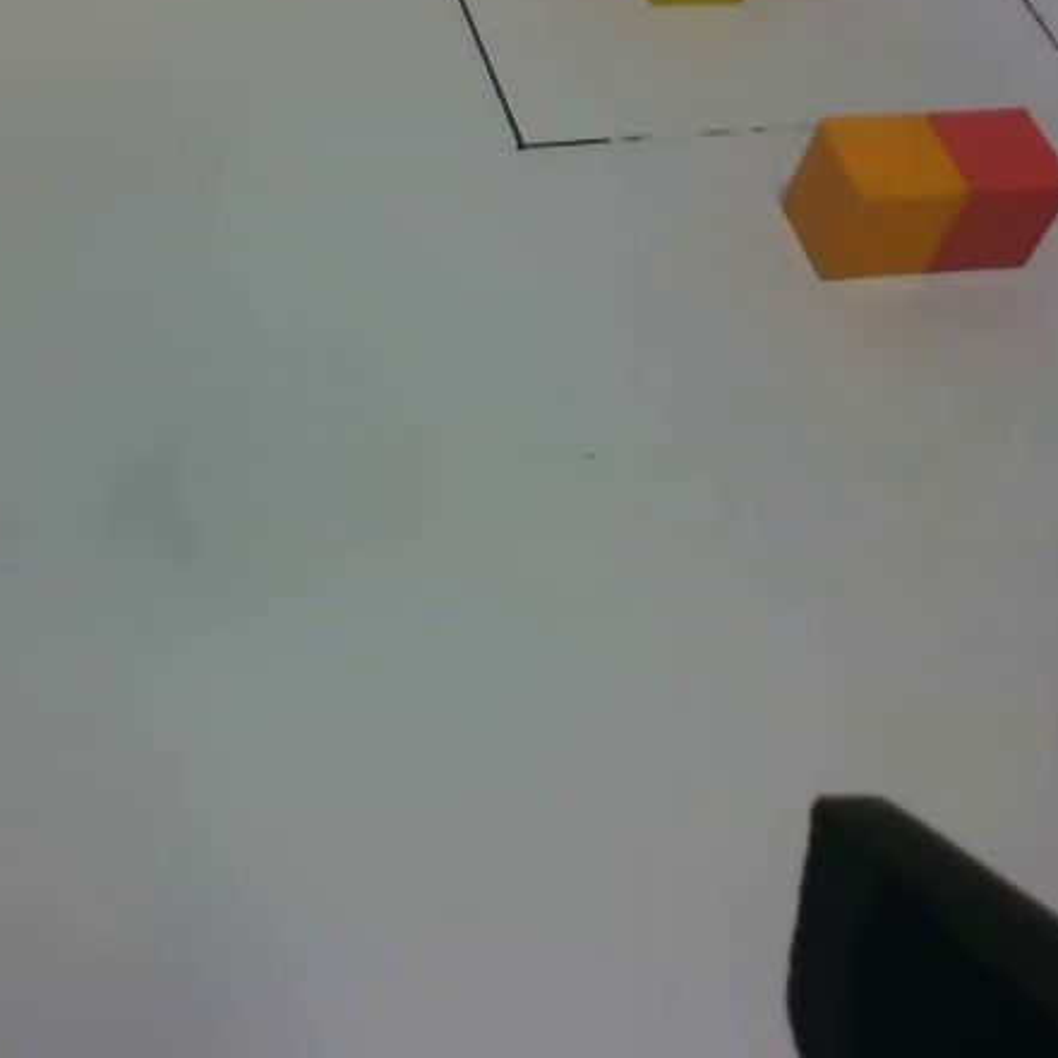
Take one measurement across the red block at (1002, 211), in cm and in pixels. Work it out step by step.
Real span ≈ 5.3 cm
Edges: (1001, 111), (1003, 267)
Span in pixels = √((1003 − 1001)² + (267 − 111)²) = 156 px
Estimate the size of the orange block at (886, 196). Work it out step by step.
Real span ≈ 6.2 cm
Edges: (785, 196), (968, 196)
Span in pixels = 968 − 785 = 183 px
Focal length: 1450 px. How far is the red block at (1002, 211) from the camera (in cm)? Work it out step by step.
Distance = focal length × real span / span in pixels = 1450 × 5.3 / 156 = 49.3 cm
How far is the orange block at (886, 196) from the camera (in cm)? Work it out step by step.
Distance = focal length × real span / span in pixels = 1450 × 6.2 / 183 = 49.1 cm
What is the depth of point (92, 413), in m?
0.446
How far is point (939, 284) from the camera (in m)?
0.514
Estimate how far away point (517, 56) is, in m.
0.574
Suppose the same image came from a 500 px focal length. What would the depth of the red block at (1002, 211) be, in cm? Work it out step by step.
Distance = focal length × real span / span in pixels = 500 × 5.3 / 156 = 17.0 cm
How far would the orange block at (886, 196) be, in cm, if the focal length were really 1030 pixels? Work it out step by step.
Distance = focal length × real span / span in pixels = 1030 × 6.2 / 183 = 34.9 cm
